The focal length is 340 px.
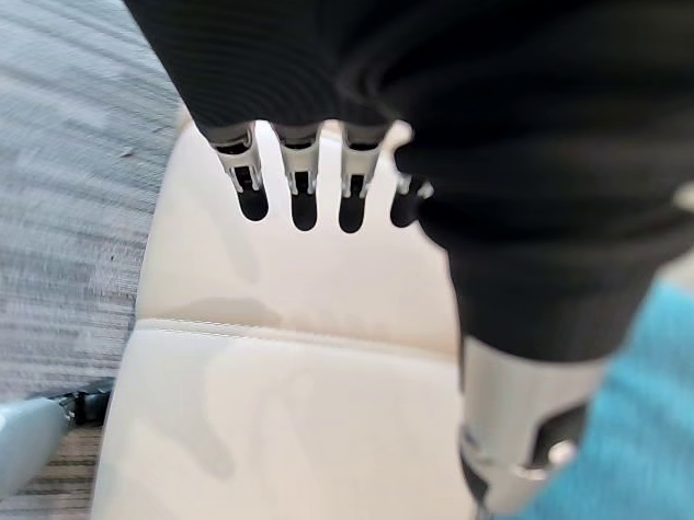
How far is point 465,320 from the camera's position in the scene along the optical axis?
0.217 feet

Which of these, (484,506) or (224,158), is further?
(224,158)

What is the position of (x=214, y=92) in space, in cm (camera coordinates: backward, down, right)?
(-8.2, -3.8, -3.0)

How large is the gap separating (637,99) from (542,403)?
50mm

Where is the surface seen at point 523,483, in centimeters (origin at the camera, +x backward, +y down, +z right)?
(-7.2, 5.0, 3.9)

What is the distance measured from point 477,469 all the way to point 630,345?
275mm

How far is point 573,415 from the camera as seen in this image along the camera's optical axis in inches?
2.49

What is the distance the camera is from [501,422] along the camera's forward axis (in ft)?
0.222

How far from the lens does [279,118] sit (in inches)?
3.50

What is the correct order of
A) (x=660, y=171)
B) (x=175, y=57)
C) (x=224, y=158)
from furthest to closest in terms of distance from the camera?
(x=224, y=158), (x=175, y=57), (x=660, y=171)

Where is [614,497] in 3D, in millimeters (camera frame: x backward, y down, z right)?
(-231, 171, 192)

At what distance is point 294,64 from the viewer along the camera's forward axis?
6.9 cm

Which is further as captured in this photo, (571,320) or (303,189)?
(303,189)

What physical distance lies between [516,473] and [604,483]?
25.1cm

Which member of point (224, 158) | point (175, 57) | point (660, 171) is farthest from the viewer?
point (224, 158)

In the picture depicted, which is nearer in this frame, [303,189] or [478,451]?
[478,451]

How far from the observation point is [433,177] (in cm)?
6.2

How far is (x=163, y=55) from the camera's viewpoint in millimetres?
73

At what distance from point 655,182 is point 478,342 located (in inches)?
1.41

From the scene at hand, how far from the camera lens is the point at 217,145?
0.419 ft

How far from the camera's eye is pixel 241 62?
7.1 cm

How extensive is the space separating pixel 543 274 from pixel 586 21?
0.033 m
